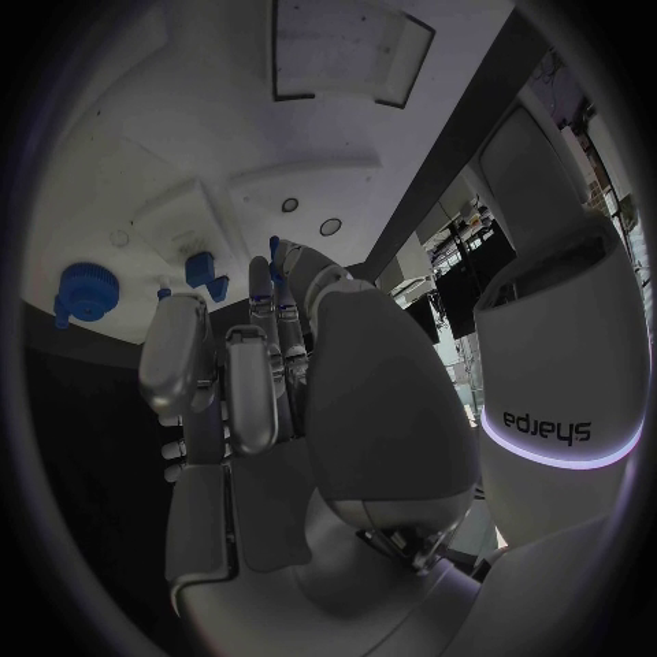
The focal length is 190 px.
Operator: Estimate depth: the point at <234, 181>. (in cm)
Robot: 9.3 cm, roughly.
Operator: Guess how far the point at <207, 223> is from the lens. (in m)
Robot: 0.109 m.
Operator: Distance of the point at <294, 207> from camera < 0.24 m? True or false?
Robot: true
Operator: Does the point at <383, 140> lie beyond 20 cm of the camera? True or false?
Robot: false
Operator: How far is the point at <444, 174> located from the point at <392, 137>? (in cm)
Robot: Estimated: 9.9 cm.
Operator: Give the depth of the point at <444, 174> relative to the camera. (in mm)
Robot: I'd estimate 148 mm.
